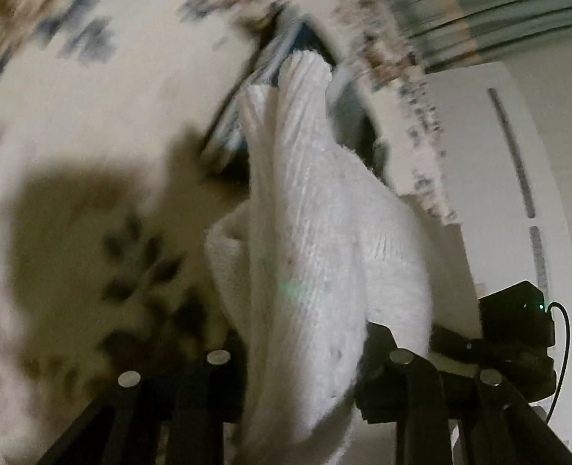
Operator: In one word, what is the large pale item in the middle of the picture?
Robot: Cloth
Operator: What is the distance between the point at <305, 232> and point <95, 214>, measured point to point? Reply in plain English.
Robot: Going straight from the point at <305, 232> to point <95, 214> covers 6.4 in.
Operator: Checking: how far is the point at <305, 232> from my camera right now? Reply in plain English.
Robot: The estimated depth of the point at <305, 232> from the camera is 3.4 in.
Operator: Depth ordering question: point <331, 352> in front of point <559, 174> relative to the camera? (Y/N)
Robot: Y
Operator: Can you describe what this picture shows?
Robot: A black gripper holds a bunched-up, pale piece of fabric above a light surface with a dark leafy pattern, with a white slotted object and another black device at the right.
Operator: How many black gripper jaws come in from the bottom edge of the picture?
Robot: Two
Operator: From the camera, how far is point <501, 29>? Reply in plain English.
Robot: Along the camera's viewing axis, point <501, 29> is 36.7 in out.
